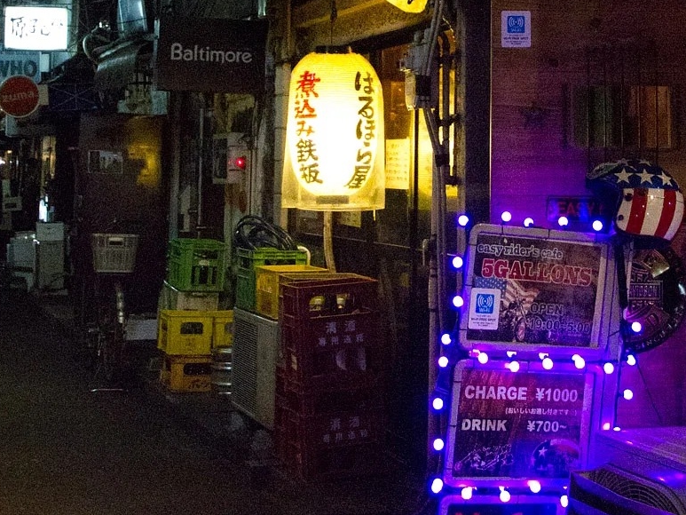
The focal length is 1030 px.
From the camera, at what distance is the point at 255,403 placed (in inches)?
367

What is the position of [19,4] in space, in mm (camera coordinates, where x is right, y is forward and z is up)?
(-7785, 25059, 6095)

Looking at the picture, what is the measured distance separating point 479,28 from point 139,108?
45.6 feet

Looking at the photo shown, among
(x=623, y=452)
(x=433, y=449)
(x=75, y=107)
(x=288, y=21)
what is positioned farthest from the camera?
(x=75, y=107)

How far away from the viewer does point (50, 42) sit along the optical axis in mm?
23783

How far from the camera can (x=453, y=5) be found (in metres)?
6.64

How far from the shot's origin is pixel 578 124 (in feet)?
19.4

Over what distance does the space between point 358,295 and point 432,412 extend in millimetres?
2668

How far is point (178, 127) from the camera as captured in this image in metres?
17.5

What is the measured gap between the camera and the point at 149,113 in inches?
758

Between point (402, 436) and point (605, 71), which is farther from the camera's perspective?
point (402, 436)

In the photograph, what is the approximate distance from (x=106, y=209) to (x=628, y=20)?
12.2 metres

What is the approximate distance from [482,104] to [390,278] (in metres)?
3.42

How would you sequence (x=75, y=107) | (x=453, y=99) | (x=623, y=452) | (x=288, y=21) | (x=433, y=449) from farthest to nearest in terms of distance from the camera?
(x=75, y=107)
(x=288, y=21)
(x=453, y=99)
(x=433, y=449)
(x=623, y=452)

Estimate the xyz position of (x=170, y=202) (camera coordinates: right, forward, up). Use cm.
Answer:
(-299, 1800, 95)

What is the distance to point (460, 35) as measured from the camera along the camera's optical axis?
6593mm

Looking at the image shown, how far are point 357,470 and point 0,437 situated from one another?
379 cm

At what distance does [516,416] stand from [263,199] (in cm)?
841

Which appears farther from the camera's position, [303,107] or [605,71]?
[303,107]

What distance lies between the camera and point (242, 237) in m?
10.6

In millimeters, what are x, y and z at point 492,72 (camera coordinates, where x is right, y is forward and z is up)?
(846, 5800, 1050)

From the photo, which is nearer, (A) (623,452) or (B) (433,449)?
(A) (623,452)

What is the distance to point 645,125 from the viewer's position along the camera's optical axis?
5.88 m
